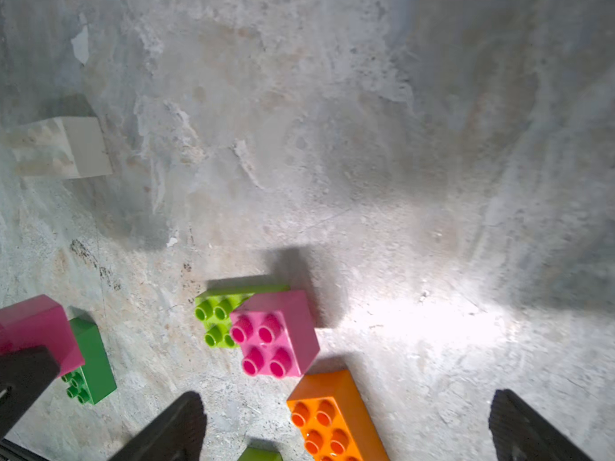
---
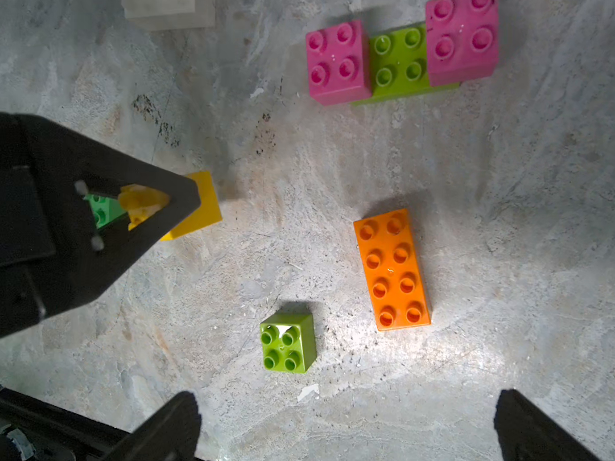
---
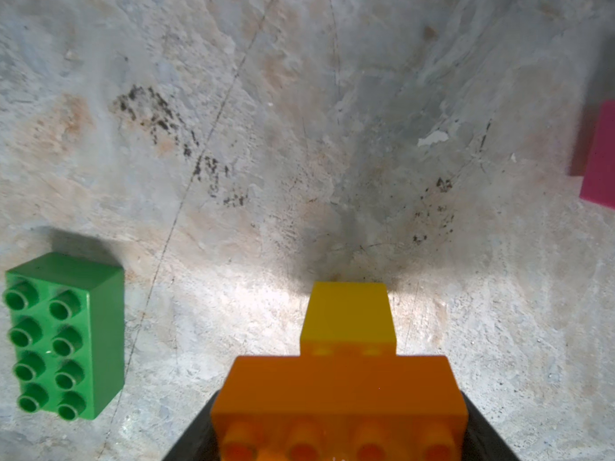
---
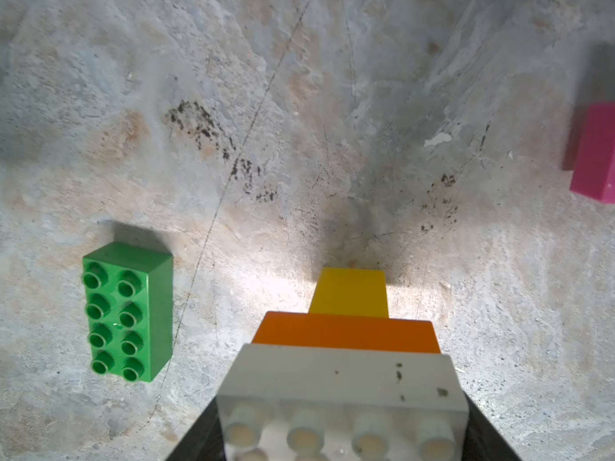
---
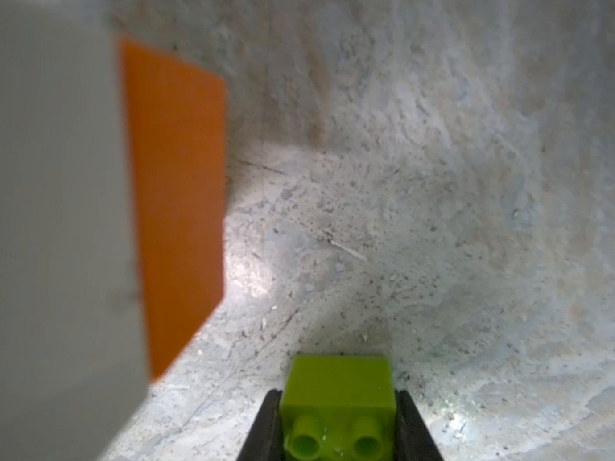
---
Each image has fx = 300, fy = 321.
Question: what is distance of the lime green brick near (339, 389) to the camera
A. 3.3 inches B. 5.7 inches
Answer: A

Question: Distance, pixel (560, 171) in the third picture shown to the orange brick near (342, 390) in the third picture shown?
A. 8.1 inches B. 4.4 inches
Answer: B

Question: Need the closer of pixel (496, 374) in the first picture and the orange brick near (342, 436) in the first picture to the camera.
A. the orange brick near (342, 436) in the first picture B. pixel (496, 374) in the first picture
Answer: B

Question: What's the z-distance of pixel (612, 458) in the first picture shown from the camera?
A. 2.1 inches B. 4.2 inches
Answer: B

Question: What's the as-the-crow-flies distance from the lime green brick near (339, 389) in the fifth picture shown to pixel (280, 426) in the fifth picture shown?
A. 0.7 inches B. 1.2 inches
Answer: A

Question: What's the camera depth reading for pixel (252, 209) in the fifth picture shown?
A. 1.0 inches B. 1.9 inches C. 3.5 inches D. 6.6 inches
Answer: C

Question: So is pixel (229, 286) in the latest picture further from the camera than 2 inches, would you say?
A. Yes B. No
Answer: A

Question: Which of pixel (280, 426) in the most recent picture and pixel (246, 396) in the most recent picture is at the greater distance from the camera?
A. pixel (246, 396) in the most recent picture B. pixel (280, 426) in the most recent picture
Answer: A

